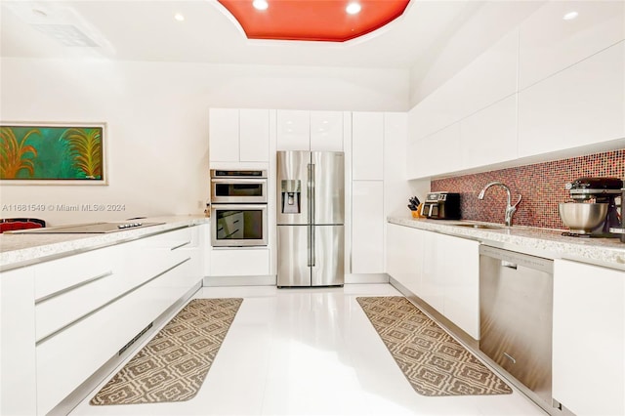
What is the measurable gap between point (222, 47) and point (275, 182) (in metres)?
1.79

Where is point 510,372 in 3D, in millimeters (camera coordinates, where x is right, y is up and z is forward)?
(1123, -934, 1676)

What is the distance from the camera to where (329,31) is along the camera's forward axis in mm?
2953

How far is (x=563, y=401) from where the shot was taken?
1.33 metres

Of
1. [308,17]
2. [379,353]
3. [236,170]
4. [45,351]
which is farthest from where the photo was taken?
[236,170]

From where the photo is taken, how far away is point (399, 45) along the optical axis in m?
3.56

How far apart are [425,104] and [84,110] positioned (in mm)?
4443

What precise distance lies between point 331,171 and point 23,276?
114 inches

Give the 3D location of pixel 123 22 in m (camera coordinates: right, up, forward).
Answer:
(-2.03, 1.99, 3.17)

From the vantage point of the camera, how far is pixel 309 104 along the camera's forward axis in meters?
4.21

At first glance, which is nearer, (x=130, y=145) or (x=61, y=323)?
(x=61, y=323)

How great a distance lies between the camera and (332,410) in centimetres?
148

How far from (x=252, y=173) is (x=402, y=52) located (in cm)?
244

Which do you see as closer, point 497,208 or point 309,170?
point 497,208

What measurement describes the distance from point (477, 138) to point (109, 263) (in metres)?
2.75

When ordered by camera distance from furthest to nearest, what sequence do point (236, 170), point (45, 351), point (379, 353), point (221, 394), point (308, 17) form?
point (236, 170) > point (308, 17) > point (379, 353) > point (221, 394) > point (45, 351)

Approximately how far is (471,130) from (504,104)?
0.42m

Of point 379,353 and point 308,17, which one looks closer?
point 379,353

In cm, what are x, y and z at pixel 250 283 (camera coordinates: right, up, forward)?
(-78, -95, 372)

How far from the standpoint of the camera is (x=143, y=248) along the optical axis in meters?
2.10

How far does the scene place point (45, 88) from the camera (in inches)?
156

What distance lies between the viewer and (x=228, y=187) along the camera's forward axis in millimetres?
3539

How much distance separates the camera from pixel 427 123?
327cm
